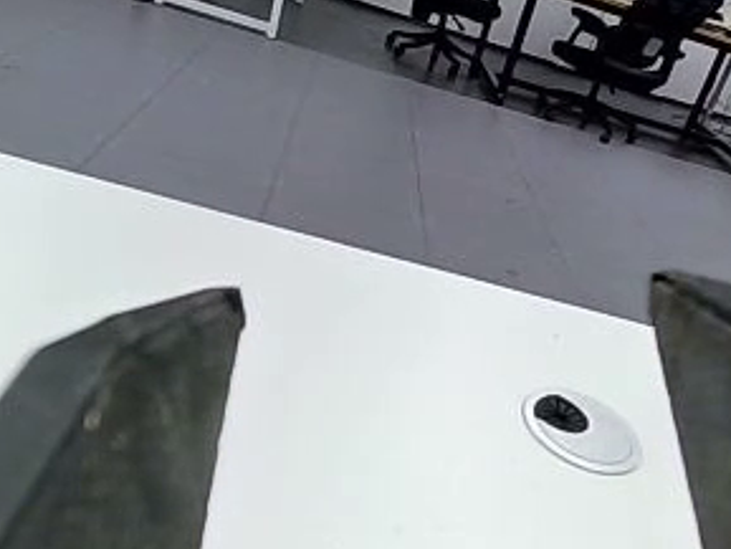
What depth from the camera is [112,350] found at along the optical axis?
0.07m

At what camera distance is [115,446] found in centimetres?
6.8

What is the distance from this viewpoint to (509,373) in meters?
0.41

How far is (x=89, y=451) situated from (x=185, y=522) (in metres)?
0.02

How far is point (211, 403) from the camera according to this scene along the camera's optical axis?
9.1 centimetres

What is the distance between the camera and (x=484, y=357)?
41.5 cm

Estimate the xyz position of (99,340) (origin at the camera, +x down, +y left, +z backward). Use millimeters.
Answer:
(6, 26, -76)

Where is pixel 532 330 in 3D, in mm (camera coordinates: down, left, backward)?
(34, -102, -457)

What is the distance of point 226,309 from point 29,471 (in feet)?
0.12

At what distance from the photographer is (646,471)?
36.4cm

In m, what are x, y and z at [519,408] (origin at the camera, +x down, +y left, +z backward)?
(0.068, -0.079, -0.383)

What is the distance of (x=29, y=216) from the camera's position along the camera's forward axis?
1.344ft

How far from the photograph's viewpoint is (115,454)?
0.224 ft

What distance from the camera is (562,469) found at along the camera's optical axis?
34.9cm
